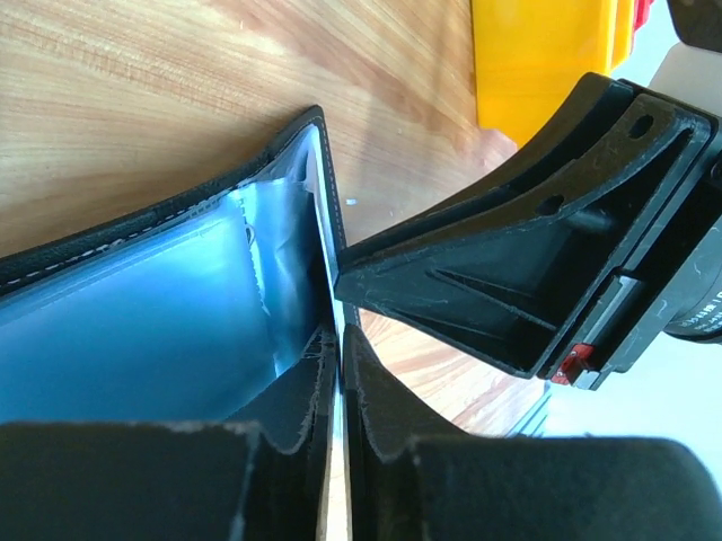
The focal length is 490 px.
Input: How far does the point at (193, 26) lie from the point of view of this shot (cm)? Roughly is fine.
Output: I'd say 13 cm.
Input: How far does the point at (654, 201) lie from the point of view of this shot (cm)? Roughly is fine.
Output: I'd say 14 cm.
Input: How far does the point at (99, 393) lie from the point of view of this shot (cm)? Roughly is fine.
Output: I'd say 11 cm.
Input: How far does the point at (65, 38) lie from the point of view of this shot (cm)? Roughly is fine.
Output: I'd say 10 cm.
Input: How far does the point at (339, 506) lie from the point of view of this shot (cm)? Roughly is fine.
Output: I'd say 23 cm.
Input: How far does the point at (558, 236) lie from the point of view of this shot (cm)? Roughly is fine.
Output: I'd say 16 cm.
